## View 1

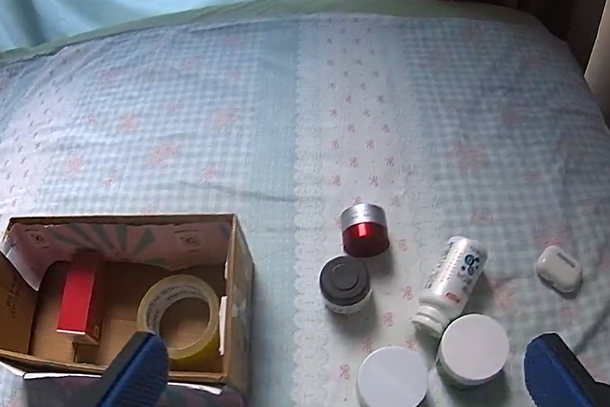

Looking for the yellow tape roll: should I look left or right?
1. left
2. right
1. left
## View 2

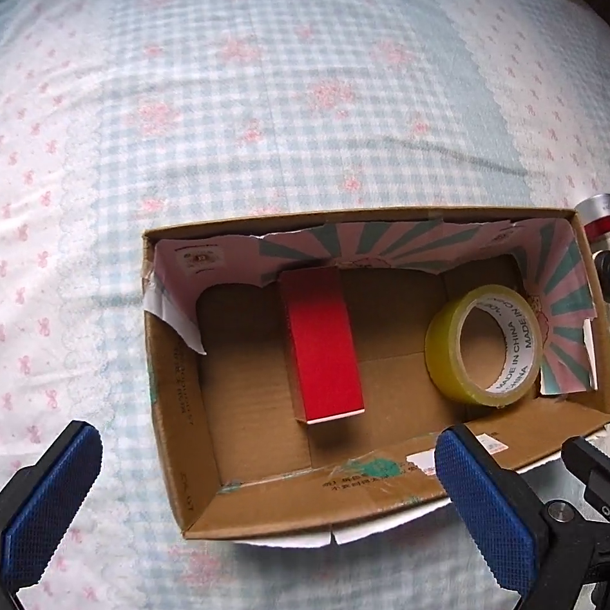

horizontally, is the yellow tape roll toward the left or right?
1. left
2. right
2. right
